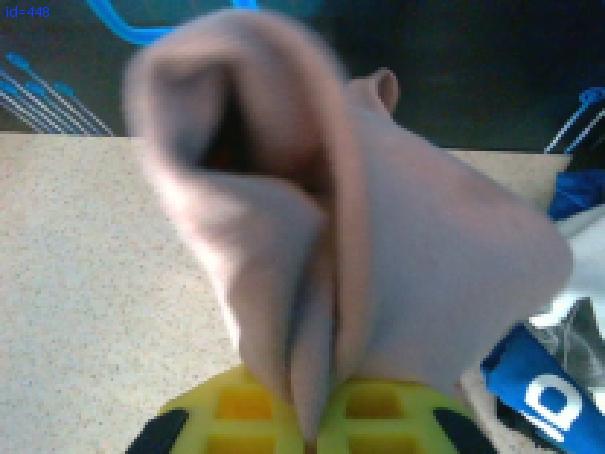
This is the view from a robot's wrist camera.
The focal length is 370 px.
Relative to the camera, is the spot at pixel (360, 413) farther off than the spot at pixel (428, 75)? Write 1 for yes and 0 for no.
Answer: 0
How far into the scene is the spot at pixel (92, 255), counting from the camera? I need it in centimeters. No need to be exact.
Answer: The camera is 42 cm from the spot at pixel (92, 255).
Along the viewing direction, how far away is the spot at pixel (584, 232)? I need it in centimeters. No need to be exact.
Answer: Its depth is about 23 cm.
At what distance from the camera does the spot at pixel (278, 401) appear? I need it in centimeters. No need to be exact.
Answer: Maybe 7 cm.
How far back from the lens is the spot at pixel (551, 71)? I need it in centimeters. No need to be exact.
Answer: Maybe 28 cm.
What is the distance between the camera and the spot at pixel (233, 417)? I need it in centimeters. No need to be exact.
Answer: Looks like 7 cm.
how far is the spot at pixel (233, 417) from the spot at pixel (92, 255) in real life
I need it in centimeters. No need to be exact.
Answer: My estimate is 41 cm.
